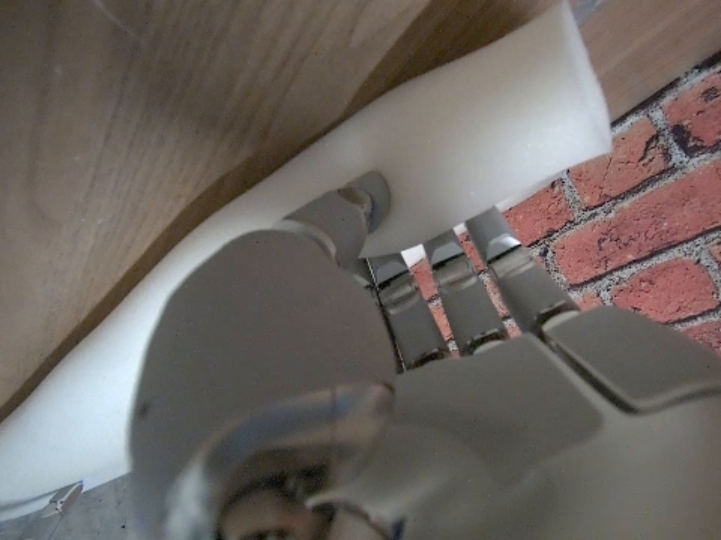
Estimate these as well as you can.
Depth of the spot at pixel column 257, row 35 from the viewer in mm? around 96 millimeters
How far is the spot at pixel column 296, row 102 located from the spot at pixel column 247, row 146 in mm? around 25 millimeters
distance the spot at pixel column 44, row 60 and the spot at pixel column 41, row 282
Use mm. around 108 millimeters
